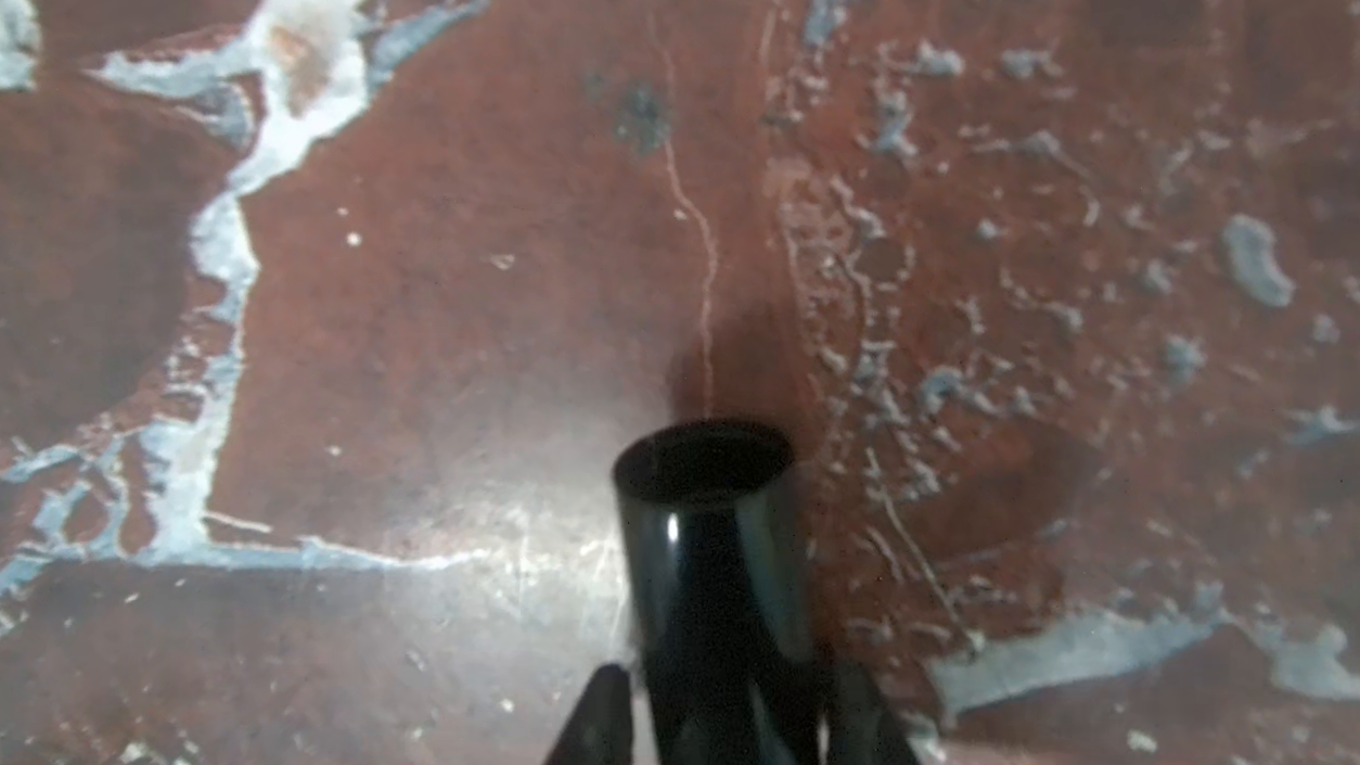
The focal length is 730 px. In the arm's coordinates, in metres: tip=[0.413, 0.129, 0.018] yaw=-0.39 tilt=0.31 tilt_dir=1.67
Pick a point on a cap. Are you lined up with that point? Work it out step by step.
Cap: at (721, 635)
Where the gripper would land: (729, 703)
Offset right in the image ≈ 0.001 m
Offset up in the image ≈ 0.017 m
Image right, in the arm's axes = (cos(yaw), sin(yaw)) = (cos(-0.39), sin(-0.39)) = (0.925, -0.380)
Image up, in the arm's axes = (-sin(yaw), cos(yaw)) = (0.380, 0.925)
Move = offset right × image right + offset up × image up = 0.001 × (0.925, -0.380) + 0.017 × (0.380, 0.925) = (0.007, 0.015) m
Goal = tip + move = (0.413, 0.129) + (0.007, 0.015) = (0.420, 0.144) m
Distance to move = √(0.007² + 0.015²) = 0.017 m
Lined up (within 0.02 m)? 0.017 < 0.02, so yes
